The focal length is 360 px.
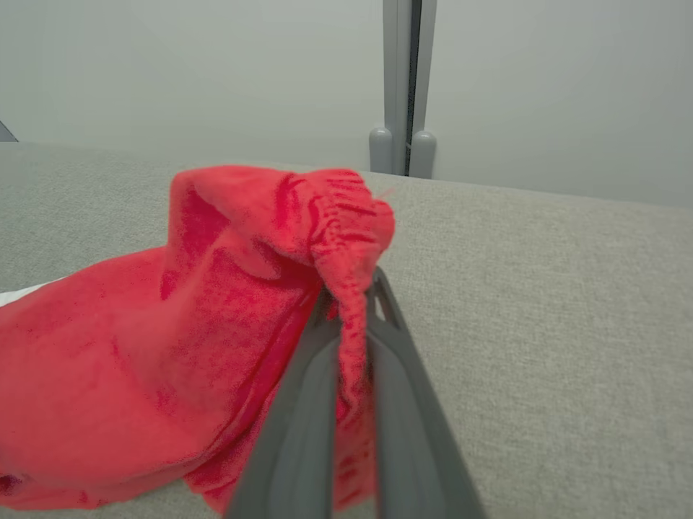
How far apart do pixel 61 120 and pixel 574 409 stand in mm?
1020

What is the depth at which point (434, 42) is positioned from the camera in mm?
440

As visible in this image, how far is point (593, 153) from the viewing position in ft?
1.584

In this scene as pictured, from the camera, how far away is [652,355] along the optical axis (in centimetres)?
18.4

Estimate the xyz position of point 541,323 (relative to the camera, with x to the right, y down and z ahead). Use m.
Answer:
(0.114, 0.037, 0.201)

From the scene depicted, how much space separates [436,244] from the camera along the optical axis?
24.7cm

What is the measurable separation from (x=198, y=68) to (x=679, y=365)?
685 millimetres

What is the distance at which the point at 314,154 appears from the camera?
637mm

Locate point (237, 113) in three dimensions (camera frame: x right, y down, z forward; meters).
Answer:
(-0.191, -0.257, 0.619)

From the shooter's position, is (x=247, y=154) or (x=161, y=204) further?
(x=247, y=154)

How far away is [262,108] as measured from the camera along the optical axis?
594 mm

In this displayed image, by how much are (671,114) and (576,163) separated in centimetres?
12.1

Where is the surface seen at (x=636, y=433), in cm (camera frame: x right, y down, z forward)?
(14.0, 8.5, 16.1)

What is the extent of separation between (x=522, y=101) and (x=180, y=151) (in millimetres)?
635

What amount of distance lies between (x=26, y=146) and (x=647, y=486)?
63.4 cm

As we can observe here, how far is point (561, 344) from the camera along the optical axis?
192mm

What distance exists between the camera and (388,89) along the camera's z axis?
509 millimetres

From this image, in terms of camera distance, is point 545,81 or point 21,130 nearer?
point 545,81

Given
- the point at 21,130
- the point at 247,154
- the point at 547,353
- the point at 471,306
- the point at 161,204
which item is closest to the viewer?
the point at 547,353

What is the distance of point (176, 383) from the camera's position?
4.95 inches

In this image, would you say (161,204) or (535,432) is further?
(161,204)

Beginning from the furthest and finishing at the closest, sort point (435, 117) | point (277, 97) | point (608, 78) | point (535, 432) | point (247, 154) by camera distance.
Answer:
1. point (247, 154)
2. point (277, 97)
3. point (435, 117)
4. point (608, 78)
5. point (535, 432)

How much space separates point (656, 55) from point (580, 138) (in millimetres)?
123
